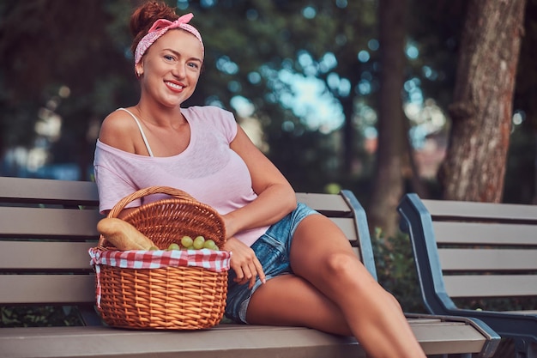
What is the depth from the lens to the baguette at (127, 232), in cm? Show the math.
Edges: (104, 217), (148, 250)
Real size across the view ≈ 17.8 cm
Size in pixels = √((148 − 104)² + (250 − 217)²) = 55 px
Focal length ≈ 790 px
Depth = focal length × real size ÷ size in pixels = 790 × 17.8 ÷ 55 = 255.7 cm
